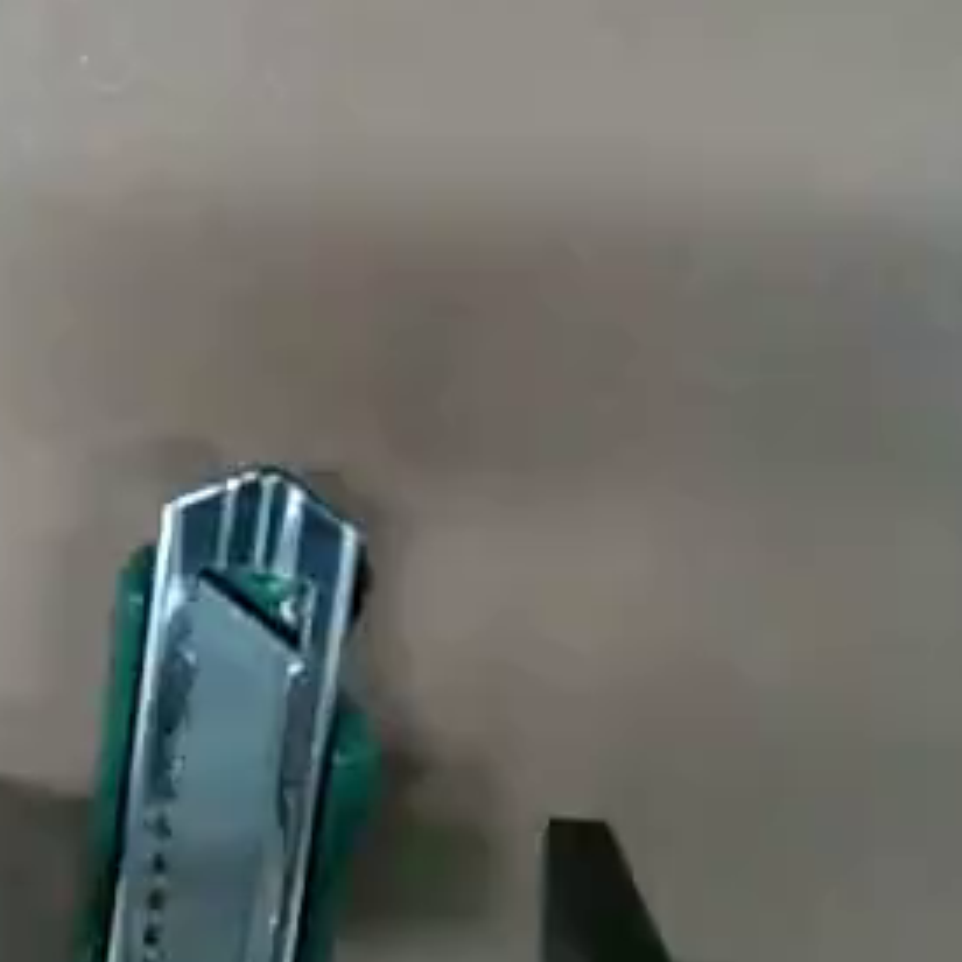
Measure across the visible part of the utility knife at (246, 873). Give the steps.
True span ≈ 2.7 cm
Edge pixels: (94, 847), (339, 890)
Span in pixels = √((339 - 94)² + (890 - 847)²) = 249 px
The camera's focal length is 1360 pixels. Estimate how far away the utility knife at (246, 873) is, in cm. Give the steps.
Depth = focal length · true span / span in pixels = 1360 · 2.7 / 249 = 14.7 cm
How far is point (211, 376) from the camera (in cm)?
15.5
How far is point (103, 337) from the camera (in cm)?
15.4
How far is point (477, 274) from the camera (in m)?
0.153
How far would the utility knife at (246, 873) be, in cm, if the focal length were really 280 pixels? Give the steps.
Depth = focal length · true span / span in pixels = 280 · 2.7 / 249 = 3.0 cm
